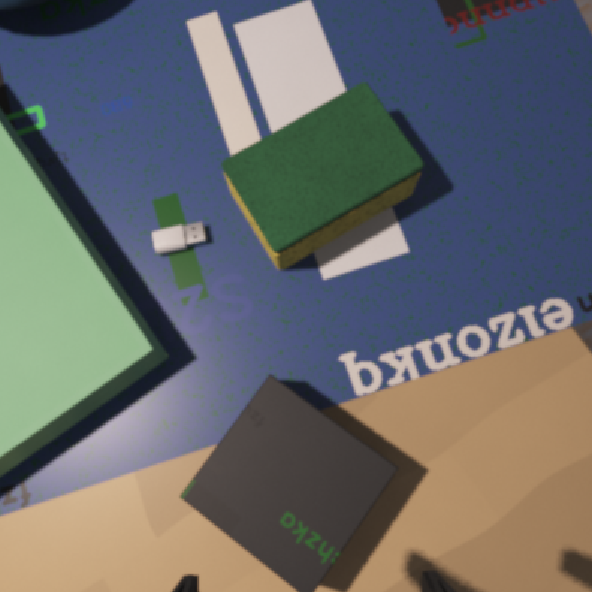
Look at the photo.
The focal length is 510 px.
1. Q: distance between point (48, 244) and the plug near (178, 238)?
1. 13 cm
2. 8 cm
3. 35 cm
4. 22 cm
2. 8 cm
2. Q: distance between the sponge near (323, 175) and the box near (289, 485)?
1. 29 cm
2. 16 cm
3. 5 cm
4. 9 cm
2. 16 cm
3. Q: distance between point (538, 452) and point (91, 256)?
1. 60 cm
2. 89 cm
3. 40 cm
4. 27 cm
4. 27 cm
4. Q: distance between point (47, 486) and point (216, 129)?
1. 24 cm
2. 13 cm
3. 43 cm
1. 24 cm
5. Q: distance between point (541, 320) and point (343, 479)?
1. 7 cm
2. 15 cm
3. 4 cm
2. 15 cm
6. Is it the box near (289, 485) or point (216, 129) that's closer to the camera?
1. the box near (289, 485)
2. point (216, 129)
1. the box near (289, 485)
7. The sponge near (323, 175) — depth?
1. 242 cm
2. 118 cm
3. 28 cm
4. 58 cm
3. 28 cm
